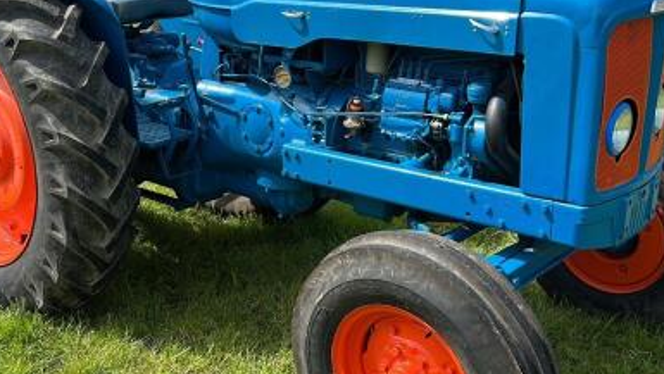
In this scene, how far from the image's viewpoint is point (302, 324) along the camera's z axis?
2538 mm

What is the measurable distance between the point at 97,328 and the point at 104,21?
1167 millimetres

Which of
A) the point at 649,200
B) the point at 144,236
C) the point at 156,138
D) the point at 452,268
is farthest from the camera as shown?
the point at 144,236

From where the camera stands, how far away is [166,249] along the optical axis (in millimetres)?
4029

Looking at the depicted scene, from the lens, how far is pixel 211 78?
11.5 ft

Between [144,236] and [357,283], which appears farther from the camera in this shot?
[144,236]

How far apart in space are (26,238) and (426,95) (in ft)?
5.43

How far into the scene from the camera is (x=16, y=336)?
315 centimetres

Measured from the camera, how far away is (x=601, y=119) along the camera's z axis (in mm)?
2450

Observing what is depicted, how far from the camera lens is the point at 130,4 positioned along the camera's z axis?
3558 mm

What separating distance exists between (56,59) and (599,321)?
2.27m

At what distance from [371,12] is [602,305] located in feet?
5.12

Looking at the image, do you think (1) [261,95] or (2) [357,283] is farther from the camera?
(1) [261,95]

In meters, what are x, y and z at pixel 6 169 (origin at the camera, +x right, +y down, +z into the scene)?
(-1.29, -0.07, 3.35)

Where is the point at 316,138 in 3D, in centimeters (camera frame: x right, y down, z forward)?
(-6, -17, 303)

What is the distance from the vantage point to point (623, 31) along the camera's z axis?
243 cm

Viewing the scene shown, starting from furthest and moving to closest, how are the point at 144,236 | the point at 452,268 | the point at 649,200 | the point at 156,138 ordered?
the point at 144,236 > the point at 156,138 > the point at 649,200 > the point at 452,268

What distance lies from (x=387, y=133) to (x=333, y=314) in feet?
2.30

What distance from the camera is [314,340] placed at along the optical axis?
2.52 m

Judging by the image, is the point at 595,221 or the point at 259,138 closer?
the point at 595,221

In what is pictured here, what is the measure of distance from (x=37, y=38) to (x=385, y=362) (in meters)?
1.60

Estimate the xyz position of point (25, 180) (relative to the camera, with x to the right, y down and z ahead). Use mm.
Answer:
(-1183, -27, 3274)

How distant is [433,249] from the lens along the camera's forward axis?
233 cm
